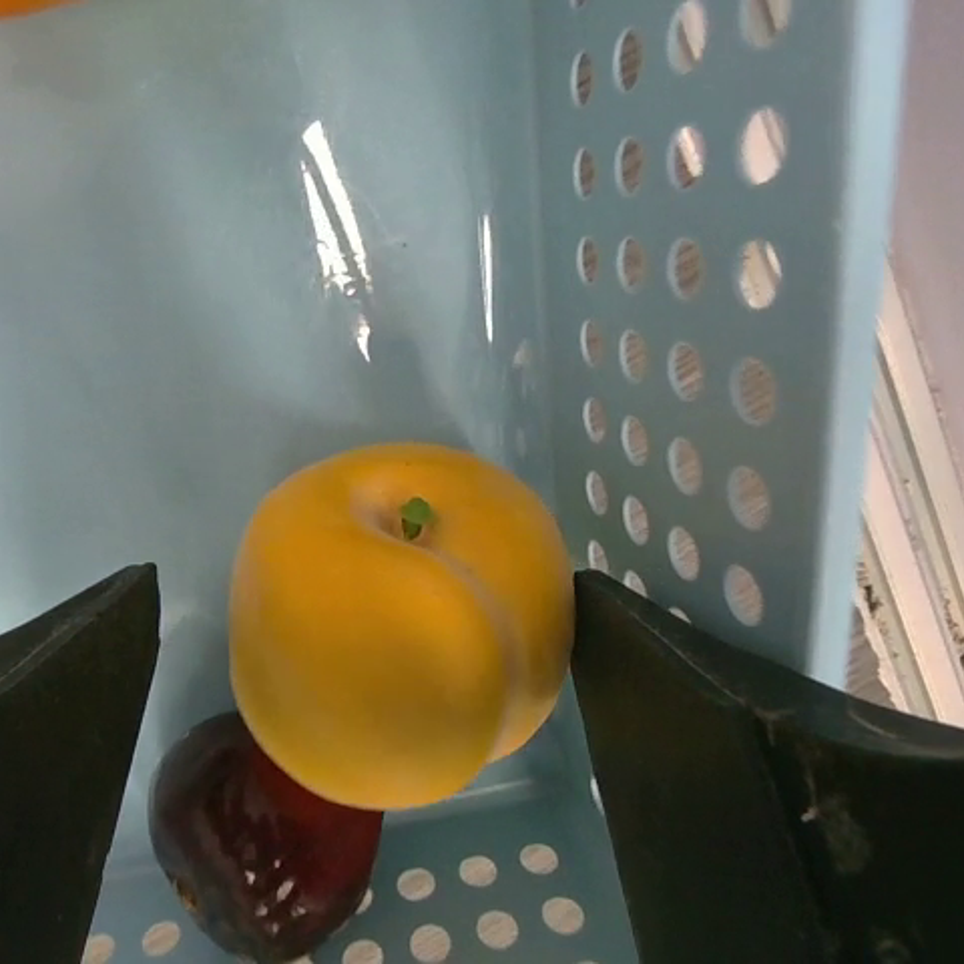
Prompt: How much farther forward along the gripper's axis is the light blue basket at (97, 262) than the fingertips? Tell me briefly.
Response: Something like 4.6 cm.

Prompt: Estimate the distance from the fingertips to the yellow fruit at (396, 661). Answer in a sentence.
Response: The yellow fruit at (396, 661) is 3.7 cm away.

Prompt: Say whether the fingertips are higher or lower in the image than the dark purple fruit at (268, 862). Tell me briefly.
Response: In the image, the fingertips appear higher than the dark purple fruit at (268, 862).

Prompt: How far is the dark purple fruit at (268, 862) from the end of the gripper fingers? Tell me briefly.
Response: Approximately 5.5 cm.

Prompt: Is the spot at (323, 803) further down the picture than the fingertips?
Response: Yes.

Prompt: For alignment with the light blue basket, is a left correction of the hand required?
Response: yes

